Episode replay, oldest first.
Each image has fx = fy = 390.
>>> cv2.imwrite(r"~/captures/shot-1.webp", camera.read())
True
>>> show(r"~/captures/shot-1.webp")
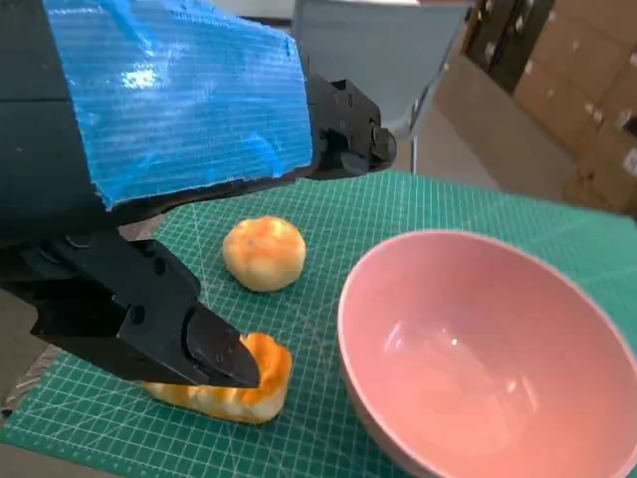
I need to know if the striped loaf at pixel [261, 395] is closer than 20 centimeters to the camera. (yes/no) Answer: No.
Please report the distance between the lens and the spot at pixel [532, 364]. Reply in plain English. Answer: That's 31.3 centimeters.
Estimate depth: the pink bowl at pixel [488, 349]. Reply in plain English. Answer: It's roughly 33.6 centimeters from the lens.
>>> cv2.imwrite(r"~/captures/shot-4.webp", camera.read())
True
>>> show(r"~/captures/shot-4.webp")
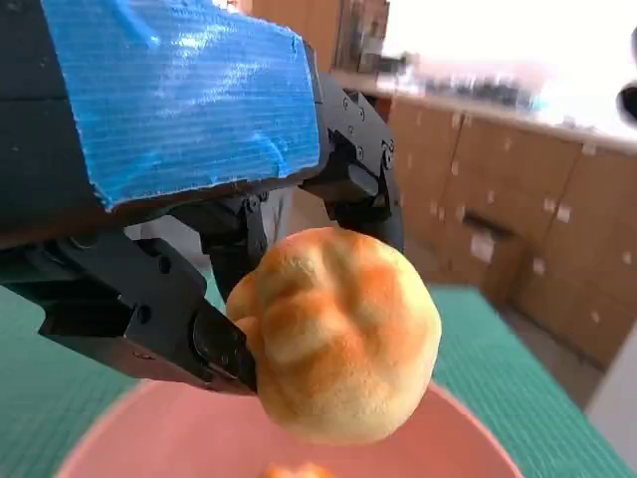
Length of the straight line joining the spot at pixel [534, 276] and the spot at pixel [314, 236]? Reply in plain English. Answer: I'd say 189.6 centimeters.
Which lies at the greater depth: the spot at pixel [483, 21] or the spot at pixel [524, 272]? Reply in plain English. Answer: Looks like the spot at pixel [483, 21].
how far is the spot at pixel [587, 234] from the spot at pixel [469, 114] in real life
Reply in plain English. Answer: Roughly 86.1 centimeters.
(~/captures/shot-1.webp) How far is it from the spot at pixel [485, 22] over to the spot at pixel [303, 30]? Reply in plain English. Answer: About 275.4 centimeters, straight-line.
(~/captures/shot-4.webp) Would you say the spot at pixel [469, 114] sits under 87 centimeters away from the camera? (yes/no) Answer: No.
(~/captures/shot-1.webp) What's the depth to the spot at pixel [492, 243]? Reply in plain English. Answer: 32.2 centimeters.
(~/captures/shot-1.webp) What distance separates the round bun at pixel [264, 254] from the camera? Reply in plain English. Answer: About 34.8 centimeters.
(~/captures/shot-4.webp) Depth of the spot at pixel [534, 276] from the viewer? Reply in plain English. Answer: It's about 173.2 centimeters away.
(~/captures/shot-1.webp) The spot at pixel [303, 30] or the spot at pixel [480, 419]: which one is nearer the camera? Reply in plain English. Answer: Should be the spot at pixel [480, 419].
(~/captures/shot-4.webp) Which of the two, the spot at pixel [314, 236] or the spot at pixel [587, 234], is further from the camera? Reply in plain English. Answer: I'd go with the spot at pixel [587, 234].
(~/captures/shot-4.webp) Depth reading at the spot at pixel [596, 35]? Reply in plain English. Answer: I'd estimate 175.4 centimeters.
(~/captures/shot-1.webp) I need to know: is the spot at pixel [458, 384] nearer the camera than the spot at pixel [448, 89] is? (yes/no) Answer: Yes.
